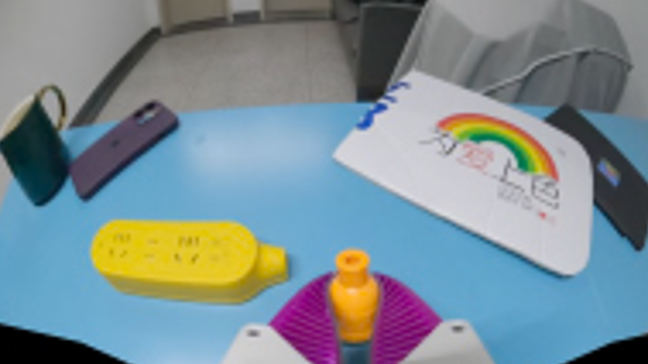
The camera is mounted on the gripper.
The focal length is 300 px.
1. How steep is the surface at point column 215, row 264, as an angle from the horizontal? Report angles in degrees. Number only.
2
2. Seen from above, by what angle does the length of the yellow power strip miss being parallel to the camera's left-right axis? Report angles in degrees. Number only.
5
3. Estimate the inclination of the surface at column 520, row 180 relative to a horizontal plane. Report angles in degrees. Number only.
4
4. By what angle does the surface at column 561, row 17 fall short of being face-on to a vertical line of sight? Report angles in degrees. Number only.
58
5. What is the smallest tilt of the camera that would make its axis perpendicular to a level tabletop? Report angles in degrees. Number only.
40
